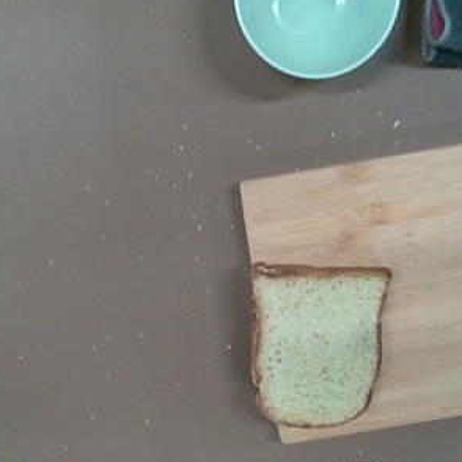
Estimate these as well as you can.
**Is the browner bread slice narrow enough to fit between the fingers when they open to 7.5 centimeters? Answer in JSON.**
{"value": false}

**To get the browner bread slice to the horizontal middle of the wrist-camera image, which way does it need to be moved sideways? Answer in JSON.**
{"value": "left"}

